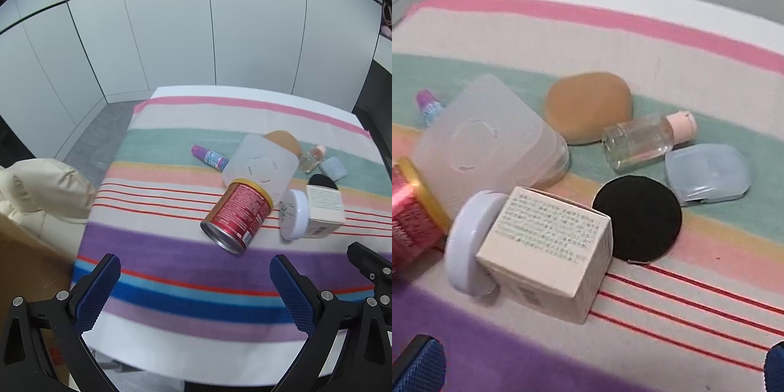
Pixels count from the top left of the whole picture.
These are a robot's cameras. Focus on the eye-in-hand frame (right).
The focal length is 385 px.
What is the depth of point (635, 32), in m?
0.320
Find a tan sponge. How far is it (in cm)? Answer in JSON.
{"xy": [589, 105], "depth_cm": 25.5}
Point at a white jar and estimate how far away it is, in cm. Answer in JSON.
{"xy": [470, 243], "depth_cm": 17.0}
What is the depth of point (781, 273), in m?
0.214
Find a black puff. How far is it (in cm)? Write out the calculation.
Position in the image: (637, 218)
Edge pixels: (623, 176), (659, 258)
Size in pixels = sqrt((659 - 623)**2 + (258 - 176)**2) = 90 px
Physical size ~ 5.6 cm
Depth = focal length * physical size / size in pixels = 385 * 5.6 / 90 = 24.0 cm
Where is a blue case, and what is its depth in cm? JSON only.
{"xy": [706, 174], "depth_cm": 23.1}
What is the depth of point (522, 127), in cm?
21.0
